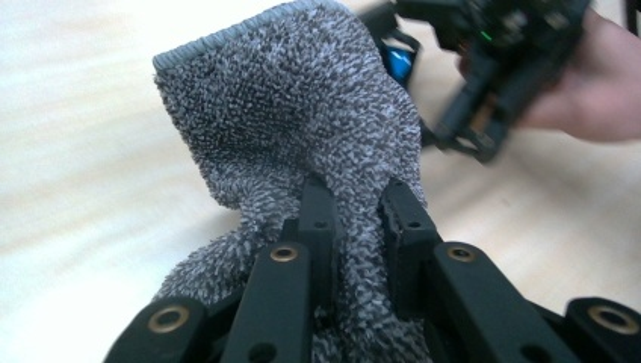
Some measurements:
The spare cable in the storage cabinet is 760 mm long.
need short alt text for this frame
Black gripper jaws on a grey terry cloth
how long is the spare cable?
760 mm
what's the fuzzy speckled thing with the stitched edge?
It's a grey terry cloth, like a small towel.
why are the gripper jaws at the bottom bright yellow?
They aren't, they're black.
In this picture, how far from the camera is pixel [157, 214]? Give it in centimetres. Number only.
18.8
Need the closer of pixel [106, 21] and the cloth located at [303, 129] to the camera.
cloth located at [303, 129]
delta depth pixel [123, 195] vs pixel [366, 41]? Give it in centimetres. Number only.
8.8
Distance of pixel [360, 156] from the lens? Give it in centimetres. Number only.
9.3
